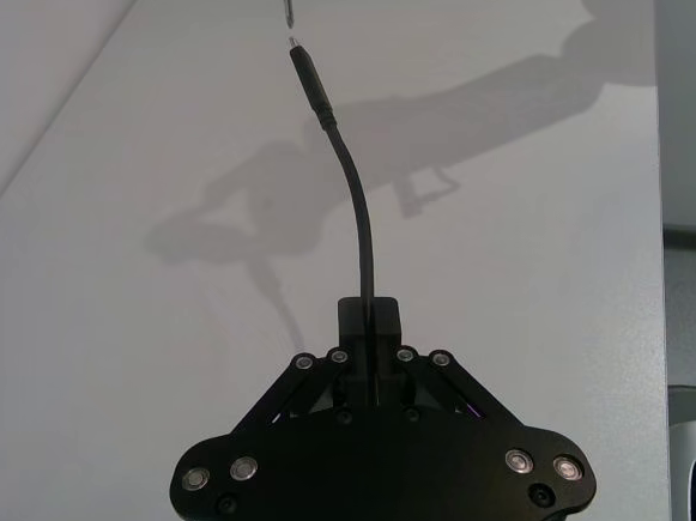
Where along the depth axis is the spot at (348, 243), counting from the camera?
Options: 13.9 cm | 30.4 cm
Answer: 30.4 cm
Where along the depth axis is the spot at (288, 491), counting from the camera?
Options: 20.7 cm | 9.6 cm
Answer: 9.6 cm
Where along the depth axis is the spot at (129, 194), counting from the camera?
Options: 16.0 cm | 36.5 cm | 10.6 cm | 24.2 cm
Answer: 36.5 cm
Where along the depth axis is the spot at (455, 5), counting from the camera?
Options: 45.0 cm | 90.1 cm | 22.5 cm
Answer: 45.0 cm
Where along the depth axis is the spot at (504, 174), counting from the camera?
Options: 72.3 cm | 47.7 cm | 31.4 cm | 20.7 cm
Answer: 31.4 cm
